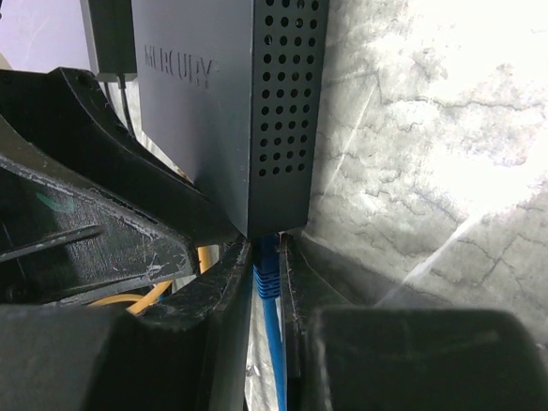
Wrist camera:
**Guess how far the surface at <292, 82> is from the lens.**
11.0 centimeters

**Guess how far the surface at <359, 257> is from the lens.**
11.7 centimeters

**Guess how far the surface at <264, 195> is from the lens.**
12.3 centimeters

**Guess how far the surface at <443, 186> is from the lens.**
8.6 centimeters

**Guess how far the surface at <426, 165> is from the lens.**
8.9 centimeters

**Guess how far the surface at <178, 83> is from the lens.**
16.0 centimeters

